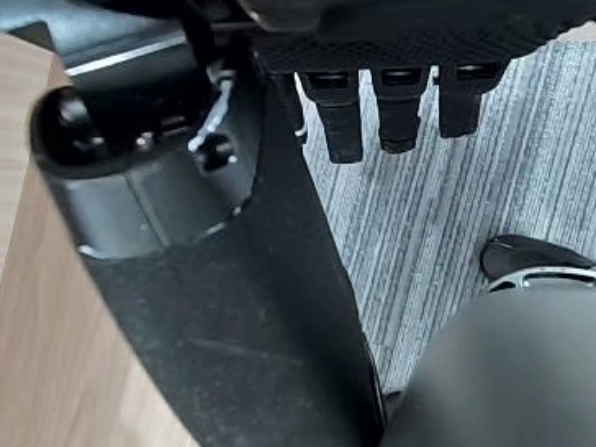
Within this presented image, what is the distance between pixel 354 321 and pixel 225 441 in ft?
0.088

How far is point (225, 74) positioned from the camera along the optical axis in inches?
2.42

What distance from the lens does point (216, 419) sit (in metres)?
0.078

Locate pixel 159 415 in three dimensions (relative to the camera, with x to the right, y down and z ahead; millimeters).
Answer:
(-163, 227, 625)

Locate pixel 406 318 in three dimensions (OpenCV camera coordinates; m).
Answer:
(0.133, 0.115, 0.599)

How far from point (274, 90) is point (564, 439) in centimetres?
6.9

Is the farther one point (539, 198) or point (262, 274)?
point (539, 198)

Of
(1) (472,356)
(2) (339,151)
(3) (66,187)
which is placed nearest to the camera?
(3) (66,187)

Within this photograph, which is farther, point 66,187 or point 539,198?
point 539,198

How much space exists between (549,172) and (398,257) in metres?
0.201

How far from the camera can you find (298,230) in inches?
2.77

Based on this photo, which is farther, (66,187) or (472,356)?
(472,356)

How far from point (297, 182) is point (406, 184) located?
545 mm

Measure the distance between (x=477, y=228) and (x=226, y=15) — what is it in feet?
1.814

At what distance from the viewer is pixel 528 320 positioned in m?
0.102

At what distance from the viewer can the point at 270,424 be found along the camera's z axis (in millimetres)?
79

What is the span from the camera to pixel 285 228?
0.223 ft

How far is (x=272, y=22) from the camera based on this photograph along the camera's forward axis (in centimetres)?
5.9

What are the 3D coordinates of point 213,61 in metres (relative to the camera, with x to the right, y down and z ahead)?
(-0.010, -0.020, 0.062)

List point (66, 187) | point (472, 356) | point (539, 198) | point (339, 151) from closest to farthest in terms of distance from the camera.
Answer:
point (66, 187)
point (472, 356)
point (339, 151)
point (539, 198)

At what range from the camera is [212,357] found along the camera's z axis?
7.2cm

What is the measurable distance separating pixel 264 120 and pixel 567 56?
58.0 centimetres

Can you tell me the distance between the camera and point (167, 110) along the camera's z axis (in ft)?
0.206
